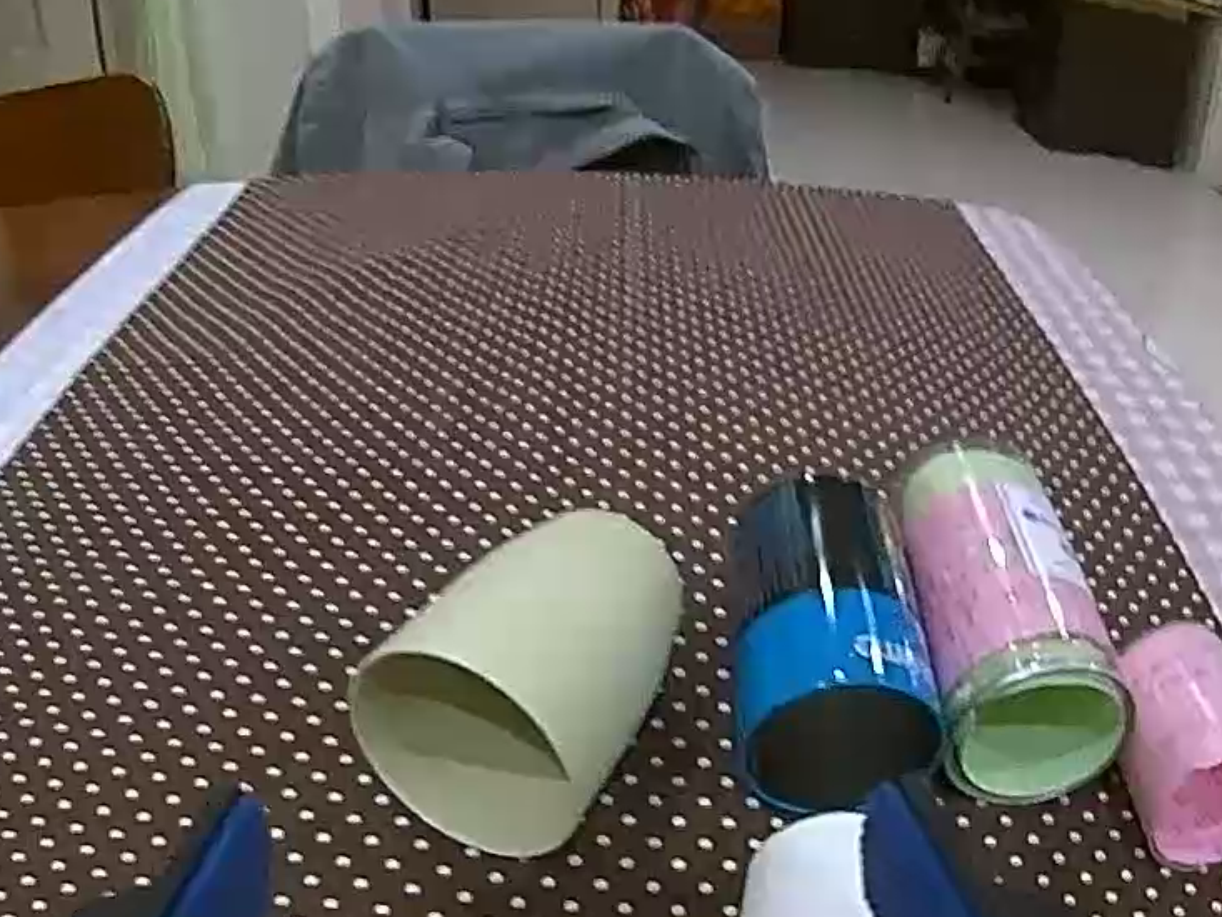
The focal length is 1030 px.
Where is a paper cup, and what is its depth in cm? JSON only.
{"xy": [537, 679], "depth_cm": 28.0}
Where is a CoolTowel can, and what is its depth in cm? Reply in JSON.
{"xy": [1037, 709], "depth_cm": 31.3}
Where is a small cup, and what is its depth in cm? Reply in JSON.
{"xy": [1214, 761], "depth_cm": 27.1}
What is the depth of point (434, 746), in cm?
32.9
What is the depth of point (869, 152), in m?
3.272
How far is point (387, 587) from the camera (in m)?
0.416
